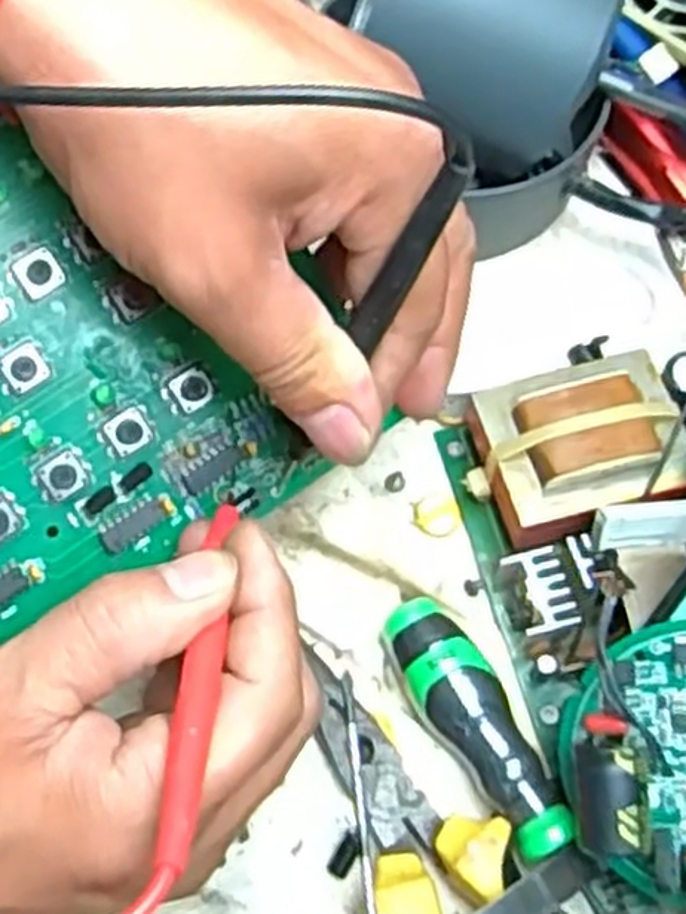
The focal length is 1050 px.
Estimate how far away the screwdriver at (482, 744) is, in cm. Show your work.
Edge pixels: (397, 605), (562, 850)
Physical size across the view ≈ 8.5 cm
Apparent size = √((562 - 397)² + (850 - 605)²) = 295 px
Distance = focal length · physical size / apparent size = 1050 · 8.5 / 295 = 30.3 cm
